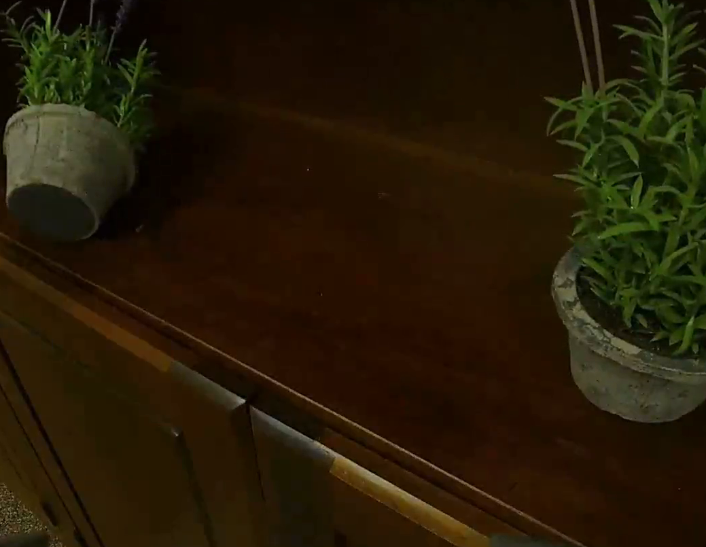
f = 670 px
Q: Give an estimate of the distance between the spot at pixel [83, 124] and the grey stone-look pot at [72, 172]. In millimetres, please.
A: 36 mm.
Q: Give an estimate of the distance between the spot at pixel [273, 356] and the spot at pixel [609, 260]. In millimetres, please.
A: 180 mm.
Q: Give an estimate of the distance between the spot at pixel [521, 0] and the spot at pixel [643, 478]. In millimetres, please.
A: 323 mm.
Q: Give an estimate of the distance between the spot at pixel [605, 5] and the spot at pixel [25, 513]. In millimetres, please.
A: 1196 mm.
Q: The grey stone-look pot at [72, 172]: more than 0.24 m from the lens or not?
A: Yes.
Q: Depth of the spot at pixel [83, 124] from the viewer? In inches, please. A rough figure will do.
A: 17 in.
